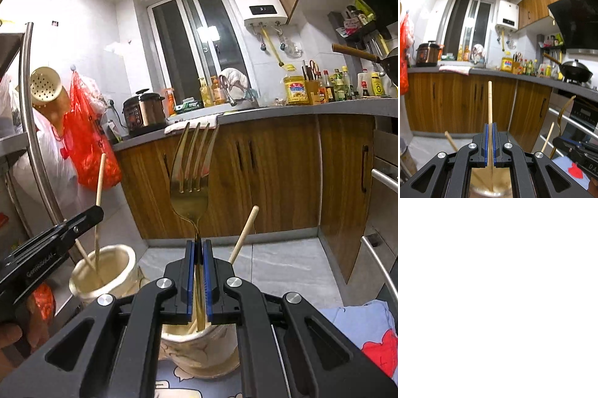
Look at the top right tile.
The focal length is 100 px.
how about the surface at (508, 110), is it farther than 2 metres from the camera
no
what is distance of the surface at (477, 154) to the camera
About 0.071 metres from the camera.
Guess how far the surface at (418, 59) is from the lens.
Roughly 0.703 metres from the viewpoint.
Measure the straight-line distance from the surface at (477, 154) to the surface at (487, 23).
Roughly 1.924 metres.
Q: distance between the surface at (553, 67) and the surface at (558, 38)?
0.408 metres
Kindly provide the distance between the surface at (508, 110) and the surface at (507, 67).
Approximately 0.622 metres.
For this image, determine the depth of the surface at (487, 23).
Approximately 1.399 metres.
